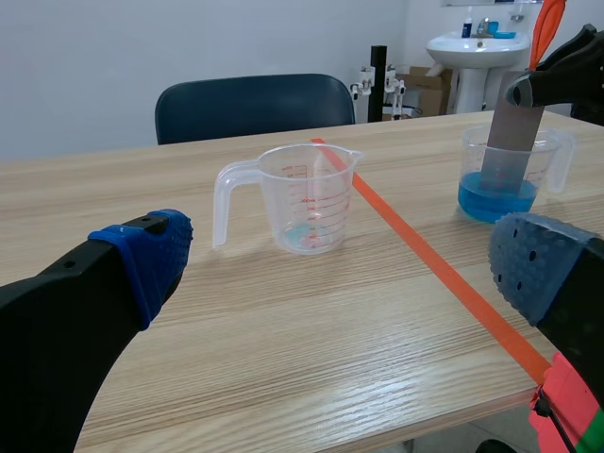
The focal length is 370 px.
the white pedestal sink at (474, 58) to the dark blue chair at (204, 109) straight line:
200.7 cm
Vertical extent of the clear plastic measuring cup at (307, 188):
8.6 cm
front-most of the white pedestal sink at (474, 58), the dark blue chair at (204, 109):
The dark blue chair
